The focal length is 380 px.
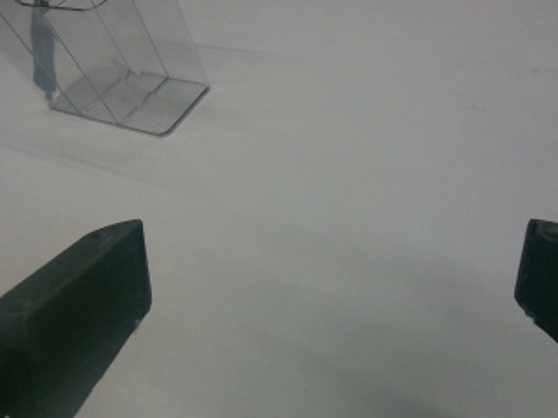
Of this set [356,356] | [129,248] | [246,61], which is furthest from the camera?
[246,61]

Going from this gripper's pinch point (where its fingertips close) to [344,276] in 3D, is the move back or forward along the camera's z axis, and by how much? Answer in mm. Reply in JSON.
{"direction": "forward", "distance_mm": 61}

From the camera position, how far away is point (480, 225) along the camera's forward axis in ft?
0.571

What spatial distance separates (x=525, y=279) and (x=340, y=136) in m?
0.161

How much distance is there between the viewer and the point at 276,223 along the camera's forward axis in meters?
0.198

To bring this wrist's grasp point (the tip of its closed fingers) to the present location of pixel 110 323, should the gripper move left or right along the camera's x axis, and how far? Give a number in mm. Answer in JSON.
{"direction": "left", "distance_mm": 48}

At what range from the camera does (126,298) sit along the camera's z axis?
0.083m

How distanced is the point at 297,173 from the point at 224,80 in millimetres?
117

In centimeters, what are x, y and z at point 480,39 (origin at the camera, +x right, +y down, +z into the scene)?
(14.1, -11.9, 25.8)

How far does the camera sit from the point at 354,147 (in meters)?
0.220

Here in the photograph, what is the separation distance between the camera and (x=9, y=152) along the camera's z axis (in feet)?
0.944

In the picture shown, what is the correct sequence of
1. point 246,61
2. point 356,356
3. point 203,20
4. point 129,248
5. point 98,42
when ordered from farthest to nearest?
1. point 203,20
2. point 246,61
3. point 98,42
4. point 356,356
5. point 129,248

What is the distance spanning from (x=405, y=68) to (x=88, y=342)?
25.1cm

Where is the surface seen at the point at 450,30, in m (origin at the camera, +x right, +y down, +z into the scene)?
(0.126, -0.131, 0.271)

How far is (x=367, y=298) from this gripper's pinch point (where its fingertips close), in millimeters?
66

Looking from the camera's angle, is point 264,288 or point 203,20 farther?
point 203,20

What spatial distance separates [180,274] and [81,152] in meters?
0.139

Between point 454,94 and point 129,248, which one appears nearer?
point 129,248

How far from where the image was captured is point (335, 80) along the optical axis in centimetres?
26.1

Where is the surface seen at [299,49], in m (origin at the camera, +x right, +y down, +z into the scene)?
(0.016, -0.125, 0.295)

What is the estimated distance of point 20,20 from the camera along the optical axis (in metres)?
0.221

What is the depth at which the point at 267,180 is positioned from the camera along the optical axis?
0.218 metres

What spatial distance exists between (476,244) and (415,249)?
0.090 ft

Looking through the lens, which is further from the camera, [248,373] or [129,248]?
[248,373]

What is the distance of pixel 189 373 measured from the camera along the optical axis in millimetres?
160

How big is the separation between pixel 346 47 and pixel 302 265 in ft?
0.607

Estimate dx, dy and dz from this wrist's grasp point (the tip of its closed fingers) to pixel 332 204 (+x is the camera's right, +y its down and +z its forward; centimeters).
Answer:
(1.4, -0.9, 8.6)
